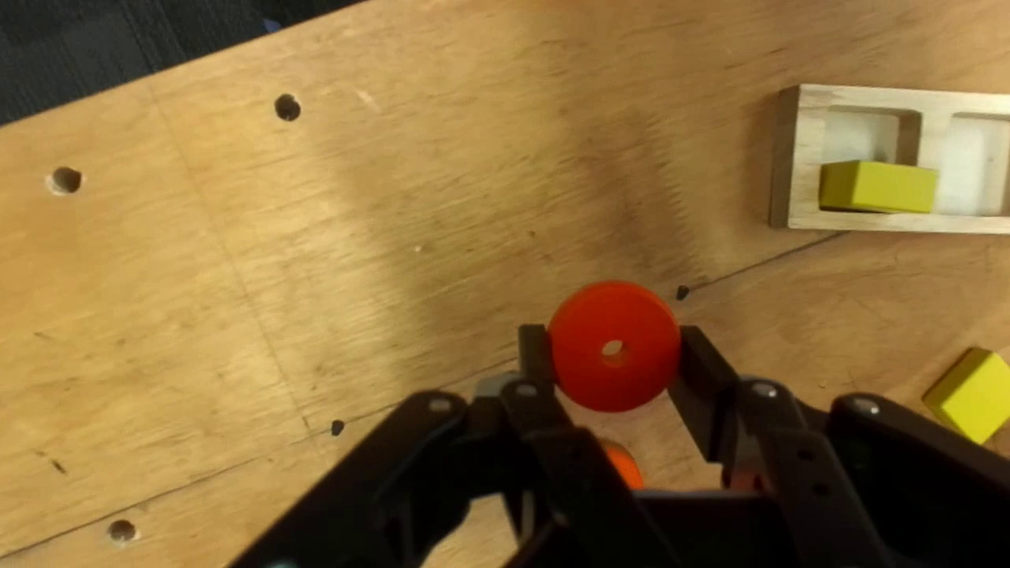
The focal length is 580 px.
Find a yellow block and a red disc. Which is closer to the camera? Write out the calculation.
Yellow block: pixel (864, 186), depth ≈ 20.3 cm
Red disc: pixel (615, 332), depth ≈ 15.7 cm
Compare the depths: 15.7 < 20.3
Closer to the camera: red disc
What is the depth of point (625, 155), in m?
0.222
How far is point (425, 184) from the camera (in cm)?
21.7
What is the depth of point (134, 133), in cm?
20.4
